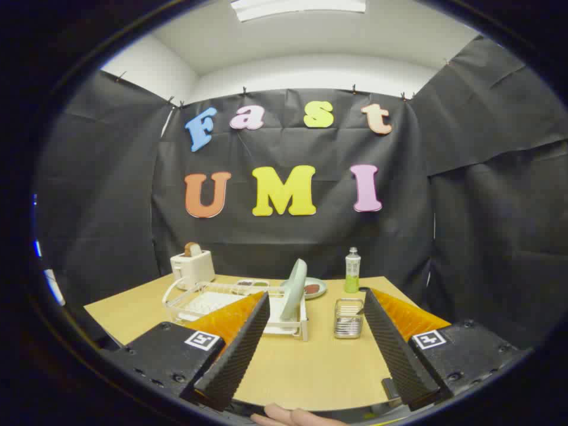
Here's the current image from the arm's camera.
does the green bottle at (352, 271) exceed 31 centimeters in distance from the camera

Yes.

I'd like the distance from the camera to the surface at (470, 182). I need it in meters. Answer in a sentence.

In camera coordinates, the surface at (470, 182) has a depth of 0.547 meters.

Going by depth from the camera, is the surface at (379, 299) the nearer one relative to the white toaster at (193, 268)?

Yes.

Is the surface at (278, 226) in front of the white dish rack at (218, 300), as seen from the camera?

No.

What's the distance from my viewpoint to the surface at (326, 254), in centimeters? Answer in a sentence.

Along the camera's viewing axis, the surface at (326, 254) is 98.4 centimeters out.

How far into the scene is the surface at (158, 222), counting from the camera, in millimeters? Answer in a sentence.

The estimated depth of the surface at (158, 222) from the camera is 1063 millimeters.

